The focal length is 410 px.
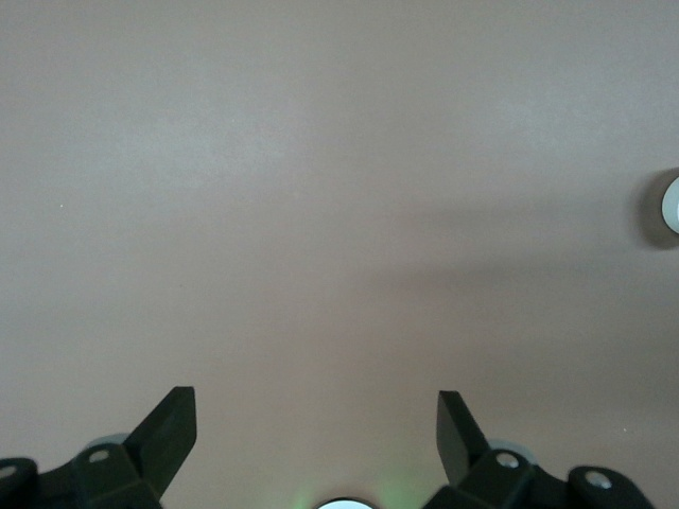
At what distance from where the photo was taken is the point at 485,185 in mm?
597

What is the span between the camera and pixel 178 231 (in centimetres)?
60.6

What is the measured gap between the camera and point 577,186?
1.964 ft

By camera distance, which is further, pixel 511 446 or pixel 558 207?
pixel 511 446

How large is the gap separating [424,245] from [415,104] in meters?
0.202

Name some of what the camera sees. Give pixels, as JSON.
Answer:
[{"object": "bowl", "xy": [671, 204]}]

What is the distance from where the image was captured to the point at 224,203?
0.599 m

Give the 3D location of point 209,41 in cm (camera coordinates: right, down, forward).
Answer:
(-18.2, -29.7, 55.8)

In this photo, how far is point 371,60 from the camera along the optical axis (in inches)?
22.26

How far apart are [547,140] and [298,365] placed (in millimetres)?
499

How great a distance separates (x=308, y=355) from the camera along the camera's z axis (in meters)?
0.642

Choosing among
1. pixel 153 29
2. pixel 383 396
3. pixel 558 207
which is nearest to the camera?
pixel 153 29

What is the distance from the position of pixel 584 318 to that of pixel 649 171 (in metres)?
0.236

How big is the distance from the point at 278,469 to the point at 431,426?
0.261 m

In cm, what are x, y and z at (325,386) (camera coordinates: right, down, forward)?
(-2.8, 20.2, 65.0)

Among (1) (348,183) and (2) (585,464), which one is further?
(2) (585,464)

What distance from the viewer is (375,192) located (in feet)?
1.964

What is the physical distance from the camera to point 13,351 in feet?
2.088
